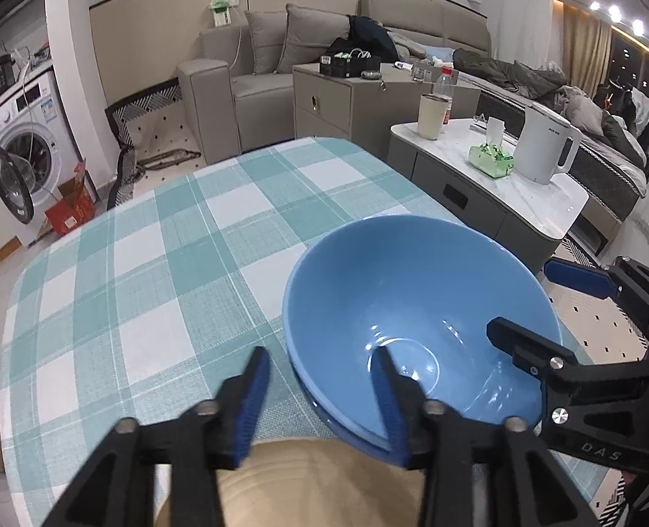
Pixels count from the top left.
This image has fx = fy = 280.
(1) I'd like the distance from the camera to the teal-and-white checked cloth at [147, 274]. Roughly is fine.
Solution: 29 cm.
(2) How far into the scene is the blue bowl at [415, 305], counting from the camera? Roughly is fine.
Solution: 22 cm.
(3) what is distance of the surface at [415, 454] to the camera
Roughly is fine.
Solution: 6 cm.
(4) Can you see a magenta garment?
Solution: No.
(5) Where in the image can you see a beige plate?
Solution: [323, 490]
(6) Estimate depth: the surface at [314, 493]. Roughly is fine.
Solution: 14 cm.
